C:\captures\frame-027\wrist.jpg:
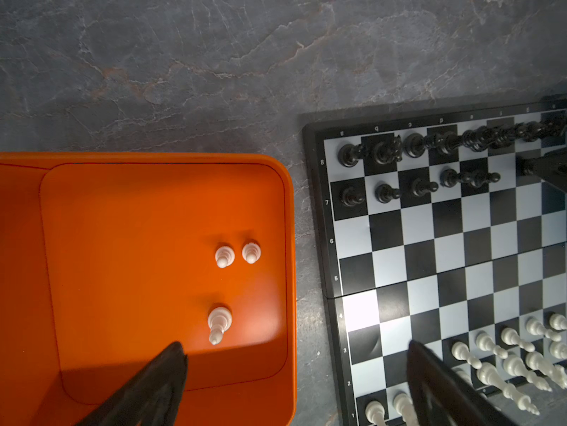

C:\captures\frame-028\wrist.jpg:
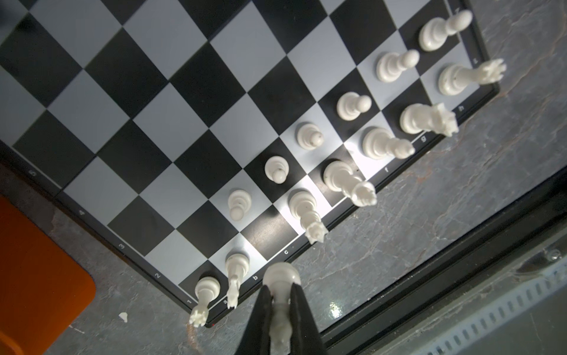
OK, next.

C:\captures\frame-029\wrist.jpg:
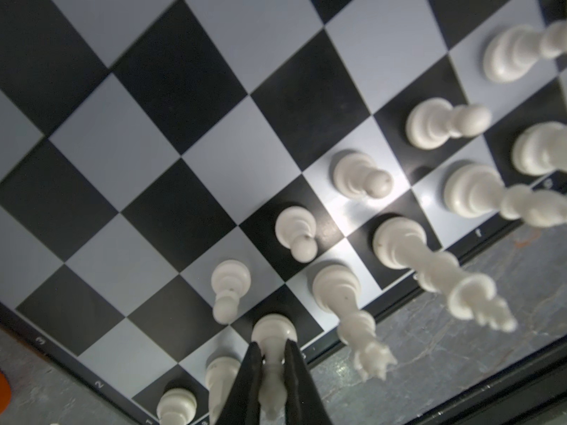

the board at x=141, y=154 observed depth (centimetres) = 8
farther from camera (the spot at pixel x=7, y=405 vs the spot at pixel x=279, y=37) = spot at pixel x=7, y=405
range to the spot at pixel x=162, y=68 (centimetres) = 8
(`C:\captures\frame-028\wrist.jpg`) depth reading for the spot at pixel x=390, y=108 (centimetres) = 13
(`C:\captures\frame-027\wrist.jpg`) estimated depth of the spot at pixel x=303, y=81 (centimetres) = 21
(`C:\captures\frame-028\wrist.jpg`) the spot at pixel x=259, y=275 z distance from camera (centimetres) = 16
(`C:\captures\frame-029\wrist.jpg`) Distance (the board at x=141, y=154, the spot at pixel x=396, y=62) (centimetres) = 9
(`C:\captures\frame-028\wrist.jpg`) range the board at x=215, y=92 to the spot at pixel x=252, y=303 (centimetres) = 17
